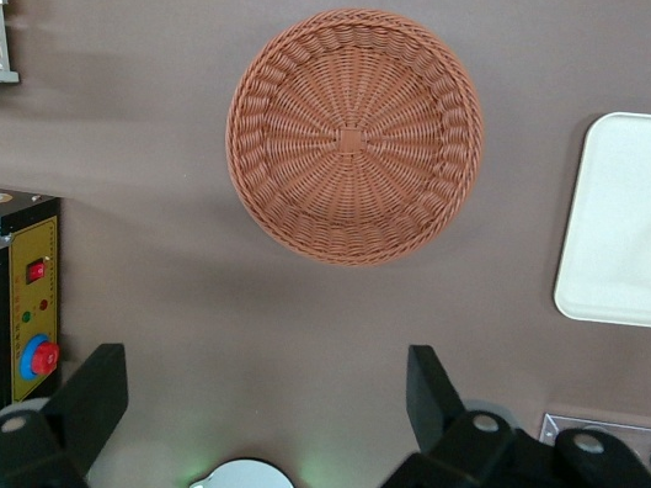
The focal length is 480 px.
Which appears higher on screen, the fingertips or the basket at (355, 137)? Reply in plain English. In the image, the basket at (355, 137) appears higher than the fingertips.
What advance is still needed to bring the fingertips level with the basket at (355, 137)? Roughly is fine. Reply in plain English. Approx. 44 cm.
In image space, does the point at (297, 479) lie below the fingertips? Yes.
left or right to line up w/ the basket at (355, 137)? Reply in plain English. I'd say right.
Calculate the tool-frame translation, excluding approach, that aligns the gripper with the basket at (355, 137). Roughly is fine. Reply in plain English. It's 7 cm to the right and 6 cm up.
